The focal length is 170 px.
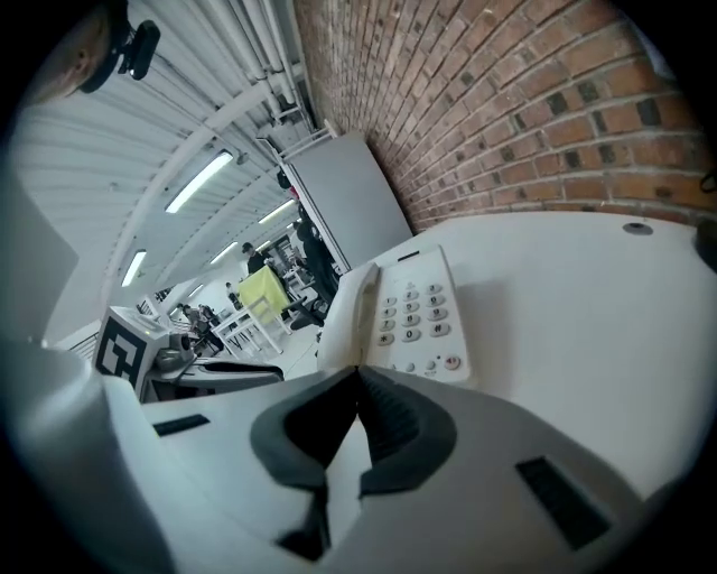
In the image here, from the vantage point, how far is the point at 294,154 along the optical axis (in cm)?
127.6

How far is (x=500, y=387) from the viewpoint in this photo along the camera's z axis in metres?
0.104

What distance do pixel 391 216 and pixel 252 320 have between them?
205.0 cm

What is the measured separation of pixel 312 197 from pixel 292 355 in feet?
5.666

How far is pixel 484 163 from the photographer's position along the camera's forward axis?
1.236ft

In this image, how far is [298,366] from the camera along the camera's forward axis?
1.608m

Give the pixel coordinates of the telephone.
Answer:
(409, 314)

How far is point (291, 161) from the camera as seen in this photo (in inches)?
34.47

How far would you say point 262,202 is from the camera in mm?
3174

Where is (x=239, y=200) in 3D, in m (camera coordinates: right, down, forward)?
(-2.421, -1.733, 2.809)

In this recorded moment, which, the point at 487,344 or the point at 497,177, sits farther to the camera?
the point at 497,177

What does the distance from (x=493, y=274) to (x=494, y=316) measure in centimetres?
10.0

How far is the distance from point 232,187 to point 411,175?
3.344 meters

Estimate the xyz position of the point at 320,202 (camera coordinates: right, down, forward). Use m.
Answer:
(-0.231, -0.510, 0.967)

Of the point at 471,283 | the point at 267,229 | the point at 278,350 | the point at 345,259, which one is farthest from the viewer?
the point at 267,229

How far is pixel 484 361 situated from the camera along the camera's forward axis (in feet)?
0.436

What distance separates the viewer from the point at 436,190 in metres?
0.684

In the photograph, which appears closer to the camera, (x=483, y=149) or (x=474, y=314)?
(x=474, y=314)
